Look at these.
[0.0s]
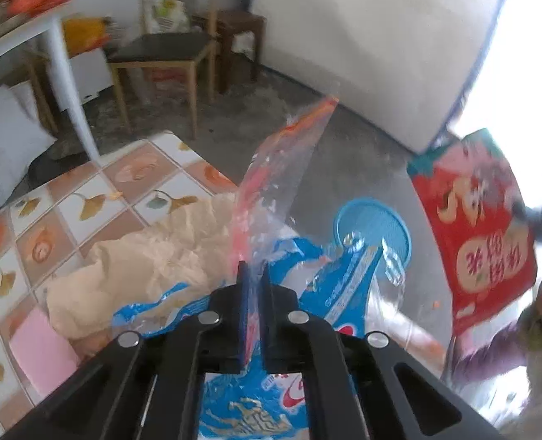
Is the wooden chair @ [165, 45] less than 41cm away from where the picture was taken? No
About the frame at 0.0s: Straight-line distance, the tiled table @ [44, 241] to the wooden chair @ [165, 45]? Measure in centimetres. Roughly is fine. Roughly 96cm
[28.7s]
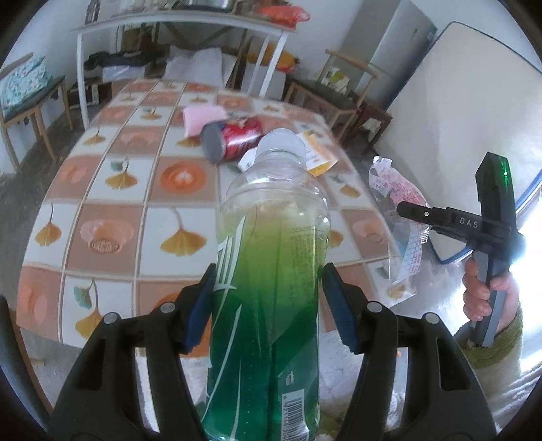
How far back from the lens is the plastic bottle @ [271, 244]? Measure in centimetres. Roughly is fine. Roughly 10cm
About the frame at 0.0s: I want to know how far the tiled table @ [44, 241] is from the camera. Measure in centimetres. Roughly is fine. Roughly 25cm
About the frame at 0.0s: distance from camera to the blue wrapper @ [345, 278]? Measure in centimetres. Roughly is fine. Roughly 21cm
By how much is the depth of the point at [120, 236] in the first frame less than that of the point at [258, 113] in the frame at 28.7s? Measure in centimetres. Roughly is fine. 19cm
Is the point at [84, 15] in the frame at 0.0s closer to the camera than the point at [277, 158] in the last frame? No
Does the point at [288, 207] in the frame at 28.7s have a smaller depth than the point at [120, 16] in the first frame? Yes
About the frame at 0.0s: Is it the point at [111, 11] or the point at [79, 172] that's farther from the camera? The point at [111, 11]
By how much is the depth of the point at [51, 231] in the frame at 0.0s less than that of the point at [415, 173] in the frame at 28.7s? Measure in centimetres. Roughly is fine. 112cm
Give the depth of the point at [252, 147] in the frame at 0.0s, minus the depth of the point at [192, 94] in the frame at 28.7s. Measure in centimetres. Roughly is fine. 65cm
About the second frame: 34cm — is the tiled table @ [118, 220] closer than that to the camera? Yes
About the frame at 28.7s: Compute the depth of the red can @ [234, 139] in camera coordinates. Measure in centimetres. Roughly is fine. Roughly 28cm
